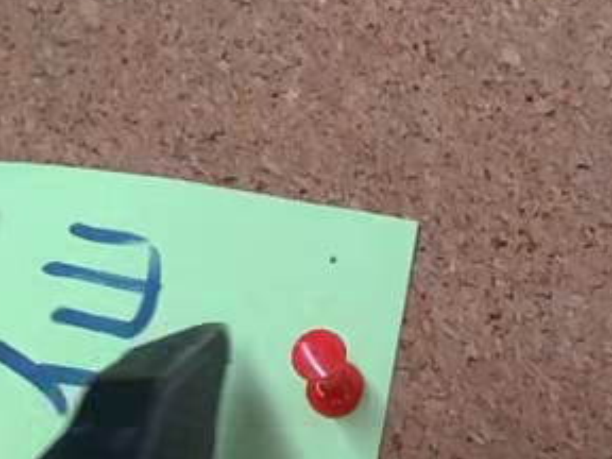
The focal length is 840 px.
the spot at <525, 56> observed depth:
0.138 meters.
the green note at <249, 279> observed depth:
0.120 meters.
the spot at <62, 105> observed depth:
0.141 meters.
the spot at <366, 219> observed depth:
0.124 meters.
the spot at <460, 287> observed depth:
0.117 meters.
